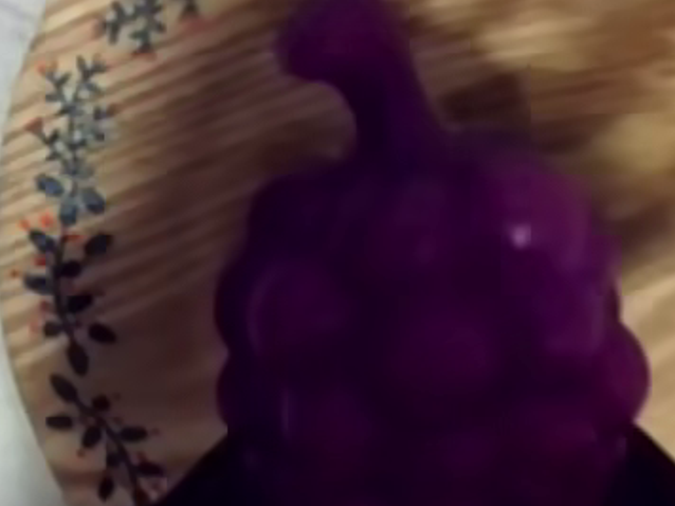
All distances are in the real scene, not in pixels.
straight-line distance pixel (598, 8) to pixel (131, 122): 0.113 meters.
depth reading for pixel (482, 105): 0.171 meters.
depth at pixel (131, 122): 0.165 meters.
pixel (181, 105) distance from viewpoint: 0.165 meters.
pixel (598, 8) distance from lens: 0.163 meters.
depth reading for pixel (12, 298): 0.174 meters.
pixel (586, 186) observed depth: 0.176 meters.
